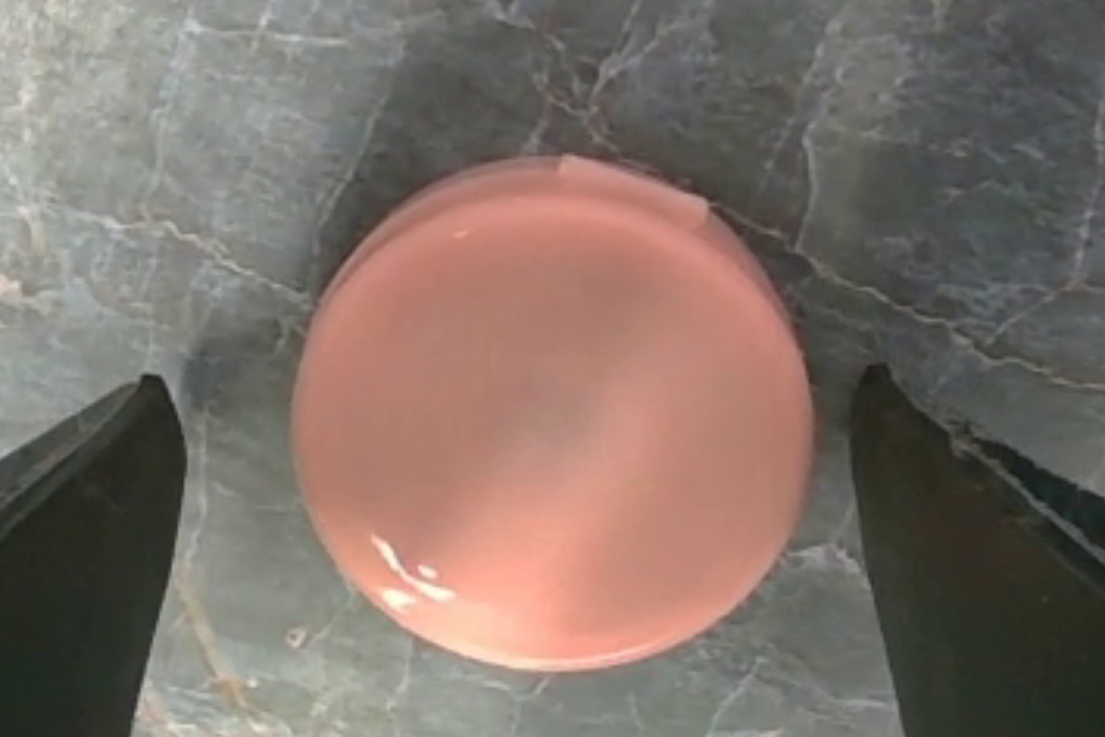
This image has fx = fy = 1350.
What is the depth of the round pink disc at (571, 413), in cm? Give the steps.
Physical size ≈ 5.1 cm
Edge pixels: (294, 413), (810, 413)
Apparent size = 810 - 294 = 516 px
Depth = focal length · physical size / apparent size = 1350 · 5.1 / 516 = 13.3 cm
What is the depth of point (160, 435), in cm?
13.7
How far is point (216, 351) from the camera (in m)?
0.16
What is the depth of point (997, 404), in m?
0.15
